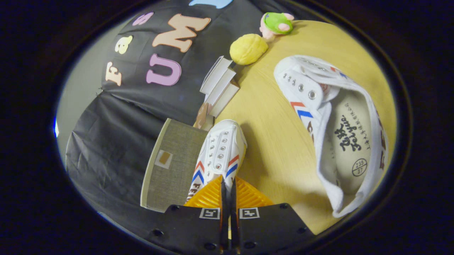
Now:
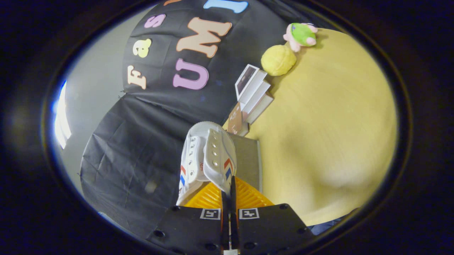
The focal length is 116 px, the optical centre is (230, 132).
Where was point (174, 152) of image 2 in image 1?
[144, 150]
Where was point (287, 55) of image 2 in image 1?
[256, 41]
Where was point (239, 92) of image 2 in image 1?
[203, 83]
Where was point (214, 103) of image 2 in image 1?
[186, 100]
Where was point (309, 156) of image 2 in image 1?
[276, 149]
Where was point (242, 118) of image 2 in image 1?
[207, 111]
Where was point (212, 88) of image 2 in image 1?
[183, 84]
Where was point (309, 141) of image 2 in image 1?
[276, 129]
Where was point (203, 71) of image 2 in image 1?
[176, 66]
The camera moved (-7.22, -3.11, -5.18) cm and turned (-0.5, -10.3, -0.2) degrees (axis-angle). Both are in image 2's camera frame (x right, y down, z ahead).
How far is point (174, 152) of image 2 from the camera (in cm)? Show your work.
Same point in image 1: (144, 150)
Lens distortion: too large to triangulate
Estimated depth ≈ 91.5 cm
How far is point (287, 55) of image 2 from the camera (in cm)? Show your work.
Same point in image 1: (256, 41)
Lens distortion: too large to triangulate
Estimated depth ≈ 29.8 cm
